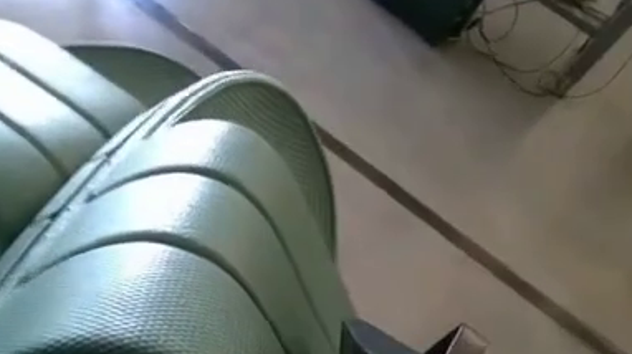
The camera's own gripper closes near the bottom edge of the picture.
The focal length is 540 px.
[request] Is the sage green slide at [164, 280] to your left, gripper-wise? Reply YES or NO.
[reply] YES
